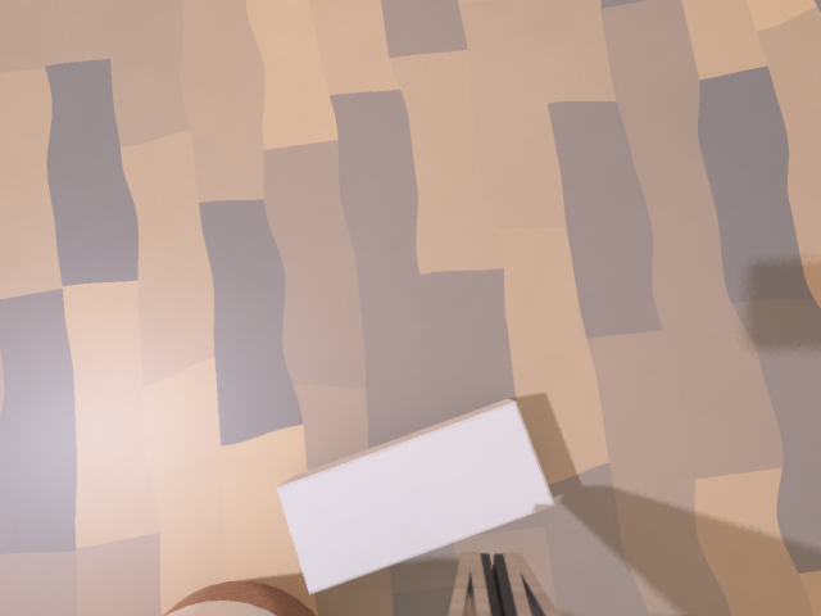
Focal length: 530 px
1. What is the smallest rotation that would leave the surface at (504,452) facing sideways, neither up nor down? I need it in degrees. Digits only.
90
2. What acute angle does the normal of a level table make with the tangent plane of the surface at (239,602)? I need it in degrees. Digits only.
1
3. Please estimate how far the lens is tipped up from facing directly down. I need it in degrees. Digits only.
8
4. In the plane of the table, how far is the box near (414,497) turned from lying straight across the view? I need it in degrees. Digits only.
20
